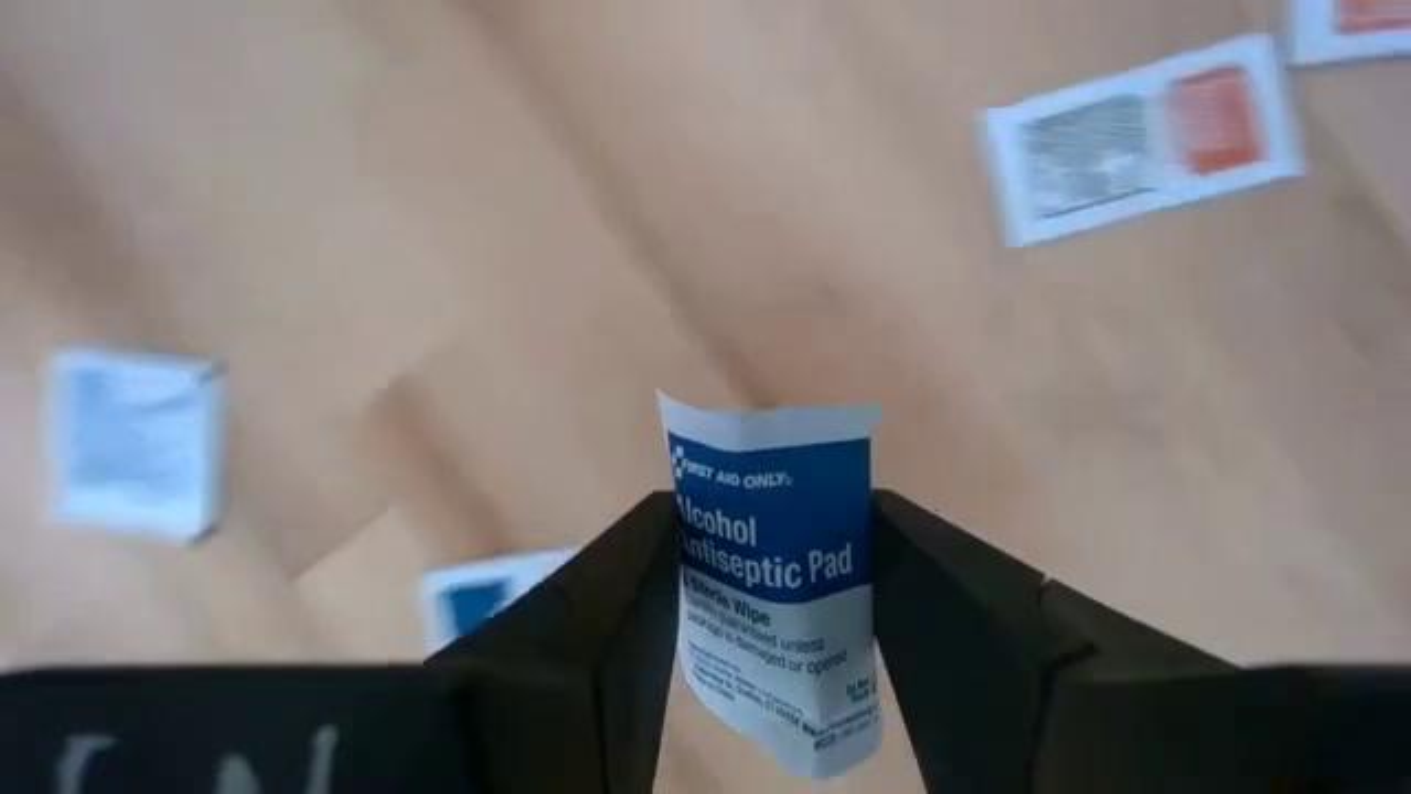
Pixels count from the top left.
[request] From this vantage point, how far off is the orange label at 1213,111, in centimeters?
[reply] 15.7 centimeters
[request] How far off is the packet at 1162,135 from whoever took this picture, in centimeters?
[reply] 15.9 centimeters
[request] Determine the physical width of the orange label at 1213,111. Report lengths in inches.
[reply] 0.7 inches
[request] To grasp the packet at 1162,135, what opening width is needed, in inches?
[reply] 1.2 inches
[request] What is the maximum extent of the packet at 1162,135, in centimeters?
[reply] 6.4 centimeters
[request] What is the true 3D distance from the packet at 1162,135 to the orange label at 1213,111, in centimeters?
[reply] 1.1 centimeters
